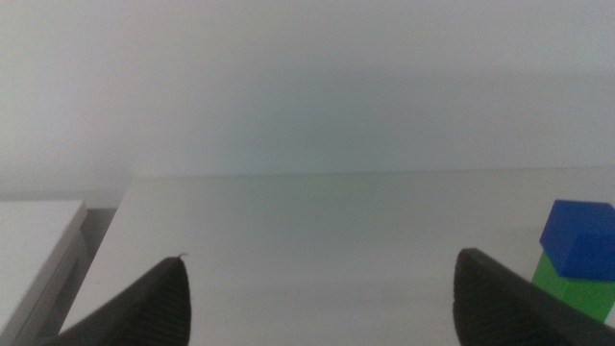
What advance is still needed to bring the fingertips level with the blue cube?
22.0 cm along the approach axis.
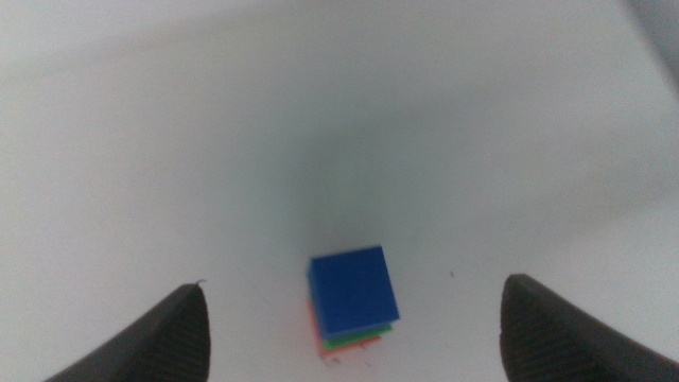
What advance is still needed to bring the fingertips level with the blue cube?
16.2 cm along the approach axis.
